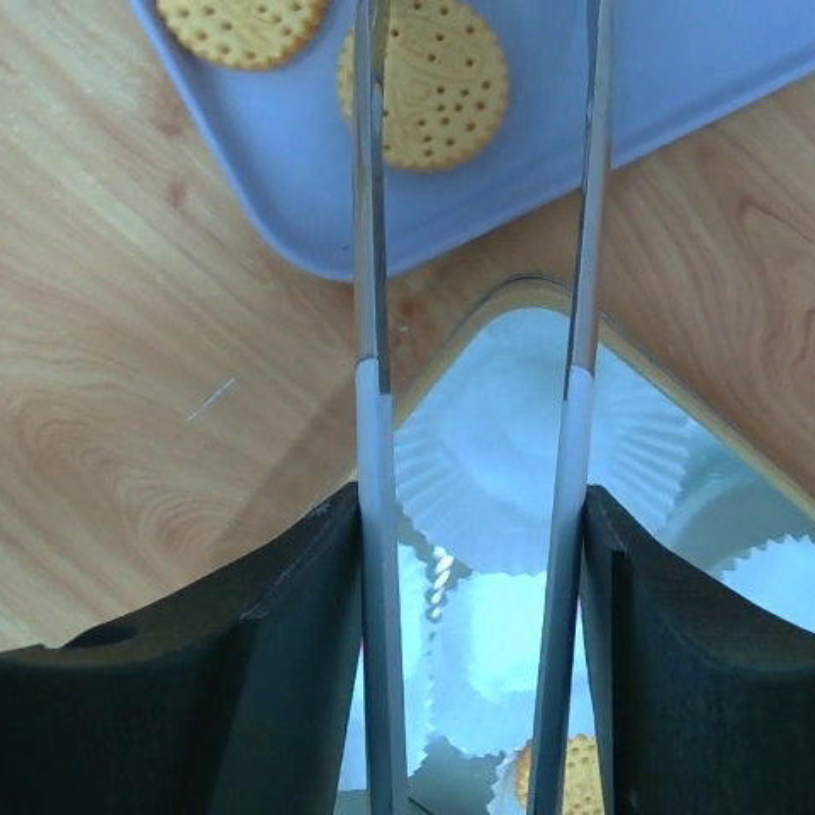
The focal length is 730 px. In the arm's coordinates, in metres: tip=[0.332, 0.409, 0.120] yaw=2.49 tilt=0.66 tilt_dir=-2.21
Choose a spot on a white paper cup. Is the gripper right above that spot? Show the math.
White paper cup: pixel (477, 433)
Going straight down, the gripper lands at: (490, 413)
Gap right in the image ≈ -0.004 m
Gap up in the image ≈ -0.007 m
Image right, in the arm's axes = (cos(yaw), sin(yaw)) = (cos(2.49), sin(2.49)) = (-0.795, 0.606)
Image up, in the arm's axes = (-sin(yaw), cos(yaw)) = (-0.606, -0.795)
Move = gap right × image right + gap up × image up = -0.004 × (-0.795, 0.606) + (-0.007) × (-0.606, -0.795) = (0.007, 0.003) m
Target = tip + move = (0.332, 0.409) + (0.007, 0.003) = (0.339, 0.412) m
Distance to move = √(0.007² + 0.003²) = 0.008 m
Lined up (within 0.02 m)? 0.008 < 0.02, so yes
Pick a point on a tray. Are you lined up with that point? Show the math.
Tray: pixel (708, 51)
Going straight down, the gripper lands at: (490, 413)
Gap right in the image ≈ 0.064 m
Gap up in the image ≈ 0.106 m
Image right, in the arm's axes = (cos(yaw), sin(yaw)) = (cos(2.49), sin(2.49)) = (-0.795, 0.606)
Image up, in the arm's axes = (-sin(yaw), cos(yaw)) = (-0.606, -0.795)
Move = gap right × image right + gap up × image up = 0.064 × (-0.795, 0.606) + 0.106 × (-0.606, -0.795) = (-0.115, -0.045) m
Target = tip + move = (0.332, 0.409) + (-0.115, -0.045) = (0.217, 0.364) m
Distance to move = √((-0.115)² + (-0.045)²) = 0.123 m
Lined up (within 0.02 m)? 0.123 ≥ 0.02, so no
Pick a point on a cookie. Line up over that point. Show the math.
Cookie: pixel (248, 34)
Going straight down, the gripper lands at: (490, 413)
Gap right in the image ≈ -0.066 m
Gap up in the image ≈ 0.109 m
Image right, in the arm's axes = (cos(yaw), sin(yaw)) = (cos(2.49), sin(2.49)) = (-0.795, 0.606)
Image up, in the arm's axes = (-sin(yaw), cos(yaw)) = (-0.606, -0.795)
Move = gap right × image right + gap up × image up = -0.066 × (-0.795, 0.606) + 0.109 × (-0.606, -0.795) = (-0.014, -0.127) m
Target = tip + move = (0.332, 0.409) + (-0.014, -0.127) = (0.318, 0.282) m
Distance to move = √((-0.014)² + (-0.127)²) = 0.128 m
Lined up to begin with (within 0.02 m)? 0.128 ≥ 0.02, so no
